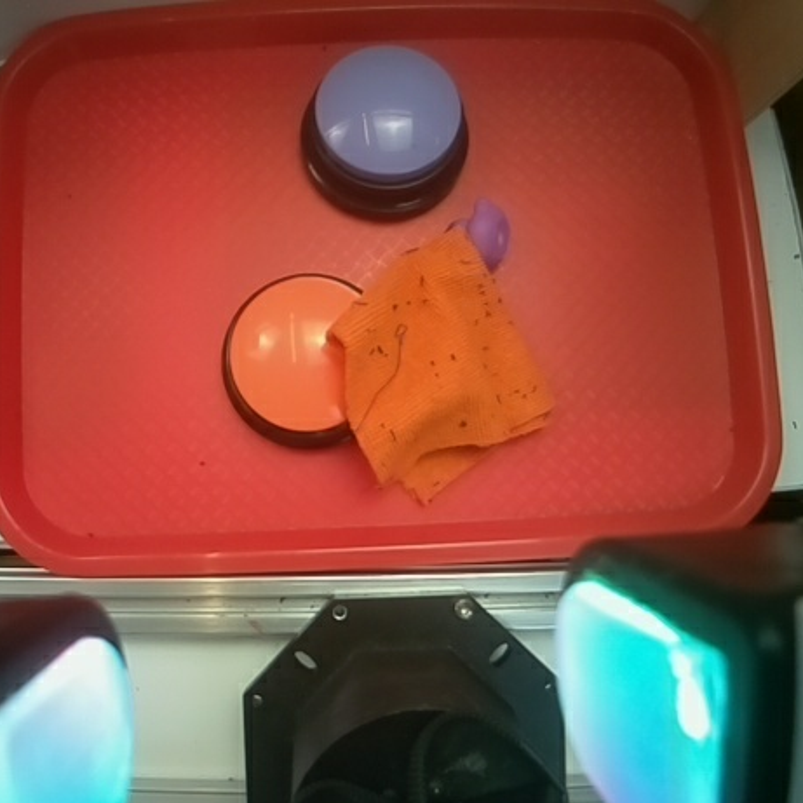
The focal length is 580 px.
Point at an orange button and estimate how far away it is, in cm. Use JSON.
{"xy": [288, 359], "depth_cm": 26.7}
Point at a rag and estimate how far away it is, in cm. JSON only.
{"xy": [438, 366], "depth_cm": 25.9}
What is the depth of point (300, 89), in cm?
31.1
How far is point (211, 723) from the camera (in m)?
0.286
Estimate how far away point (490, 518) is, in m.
0.295
